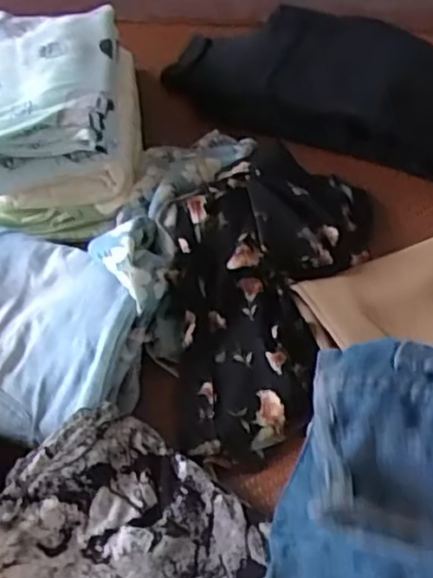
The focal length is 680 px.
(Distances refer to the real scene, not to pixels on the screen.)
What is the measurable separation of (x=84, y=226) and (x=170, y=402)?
239 millimetres

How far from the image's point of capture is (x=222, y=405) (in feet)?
2.081

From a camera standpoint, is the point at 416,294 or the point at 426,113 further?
the point at 426,113

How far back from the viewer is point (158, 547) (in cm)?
53.9

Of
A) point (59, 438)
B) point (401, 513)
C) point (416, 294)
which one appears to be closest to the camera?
point (401, 513)

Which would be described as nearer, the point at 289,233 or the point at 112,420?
the point at 112,420

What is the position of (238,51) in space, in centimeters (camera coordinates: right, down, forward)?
(3.0, -29.8, 89.0)

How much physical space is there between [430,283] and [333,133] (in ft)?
0.734

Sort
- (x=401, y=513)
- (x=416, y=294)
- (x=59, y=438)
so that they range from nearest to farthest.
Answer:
1. (x=401, y=513)
2. (x=59, y=438)
3. (x=416, y=294)

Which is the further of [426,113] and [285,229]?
[426,113]

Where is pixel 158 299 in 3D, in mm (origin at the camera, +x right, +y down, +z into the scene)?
(-55, 11, 663)

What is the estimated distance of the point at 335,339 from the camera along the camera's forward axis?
654 millimetres

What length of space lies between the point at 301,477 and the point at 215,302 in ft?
0.769

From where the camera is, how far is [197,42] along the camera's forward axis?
931 mm

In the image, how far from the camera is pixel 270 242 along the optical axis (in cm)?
66.4

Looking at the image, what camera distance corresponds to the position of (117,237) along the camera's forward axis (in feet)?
2.191

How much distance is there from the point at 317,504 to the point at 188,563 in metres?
0.248

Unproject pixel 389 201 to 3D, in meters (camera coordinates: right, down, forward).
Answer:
(0.199, -0.100, 0.779)

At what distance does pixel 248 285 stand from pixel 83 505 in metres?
0.255

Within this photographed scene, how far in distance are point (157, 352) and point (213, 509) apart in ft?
0.588

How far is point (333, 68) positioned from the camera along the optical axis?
0.773m

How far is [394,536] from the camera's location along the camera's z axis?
31.3 cm

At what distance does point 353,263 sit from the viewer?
684mm
